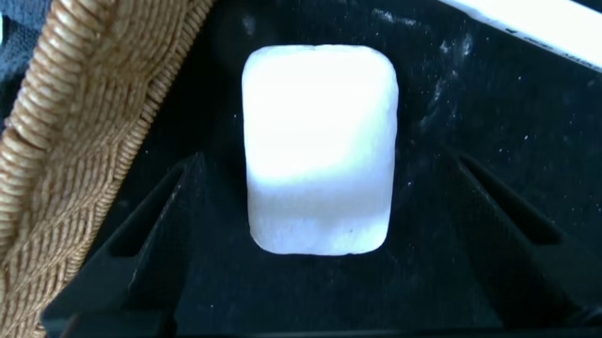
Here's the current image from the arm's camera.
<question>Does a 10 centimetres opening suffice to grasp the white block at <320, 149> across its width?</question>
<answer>Yes</answer>
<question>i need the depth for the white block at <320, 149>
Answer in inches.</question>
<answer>It's about 5 inches away.</answer>
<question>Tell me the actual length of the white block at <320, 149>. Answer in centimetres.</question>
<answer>Around 8 centimetres long.</answer>
